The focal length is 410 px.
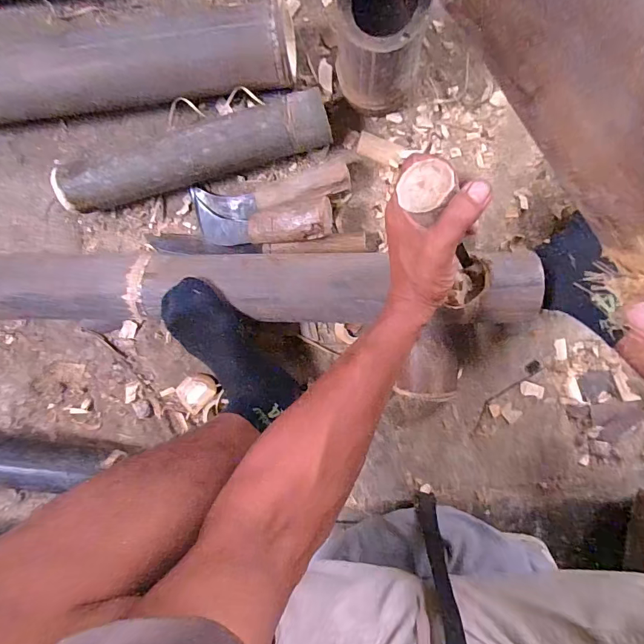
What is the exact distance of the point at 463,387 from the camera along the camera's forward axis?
0.573 metres

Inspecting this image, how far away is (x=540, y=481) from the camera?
0.570 metres

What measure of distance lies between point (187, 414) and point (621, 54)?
24.57 inches

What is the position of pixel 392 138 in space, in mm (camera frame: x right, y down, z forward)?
(93, -242, 546)

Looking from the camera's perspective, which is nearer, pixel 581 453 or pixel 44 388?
pixel 581 453

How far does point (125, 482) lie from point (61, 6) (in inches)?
25.34

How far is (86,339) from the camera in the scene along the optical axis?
627 millimetres

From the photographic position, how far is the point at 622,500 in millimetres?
556

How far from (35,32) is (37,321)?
424 mm

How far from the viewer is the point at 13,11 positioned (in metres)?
0.582

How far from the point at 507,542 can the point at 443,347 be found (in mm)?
254

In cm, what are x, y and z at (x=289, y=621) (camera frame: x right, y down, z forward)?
(-2.6, 23.5, 32.5)

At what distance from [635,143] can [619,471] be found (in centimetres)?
56.7

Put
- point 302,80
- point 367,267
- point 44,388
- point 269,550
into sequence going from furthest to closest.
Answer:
point 44,388
point 302,80
point 367,267
point 269,550

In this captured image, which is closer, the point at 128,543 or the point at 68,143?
the point at 128,543

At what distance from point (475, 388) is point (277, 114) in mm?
435

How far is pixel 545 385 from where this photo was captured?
559mm

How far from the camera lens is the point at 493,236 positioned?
1.801ft

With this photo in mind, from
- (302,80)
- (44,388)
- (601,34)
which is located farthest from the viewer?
(44,388)

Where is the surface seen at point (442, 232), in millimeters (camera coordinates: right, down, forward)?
(90, -68, 311)

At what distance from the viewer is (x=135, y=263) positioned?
1.659ft

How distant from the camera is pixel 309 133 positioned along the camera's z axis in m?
0.513

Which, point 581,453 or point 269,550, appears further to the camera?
point 581,453
